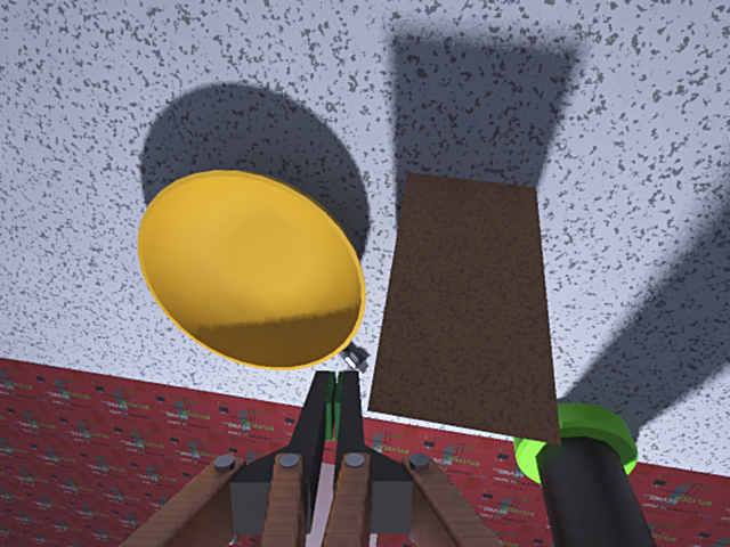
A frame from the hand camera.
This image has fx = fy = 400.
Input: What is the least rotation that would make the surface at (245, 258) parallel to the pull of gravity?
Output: ~90 deg
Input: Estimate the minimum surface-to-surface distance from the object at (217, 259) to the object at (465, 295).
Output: ~0.015 m
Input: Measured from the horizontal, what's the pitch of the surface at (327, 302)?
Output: ~36 deg
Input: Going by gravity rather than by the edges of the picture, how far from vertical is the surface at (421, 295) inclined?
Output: ~23 deg
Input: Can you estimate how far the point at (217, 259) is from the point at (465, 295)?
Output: ~0.186 m
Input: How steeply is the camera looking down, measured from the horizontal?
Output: ~56 deg
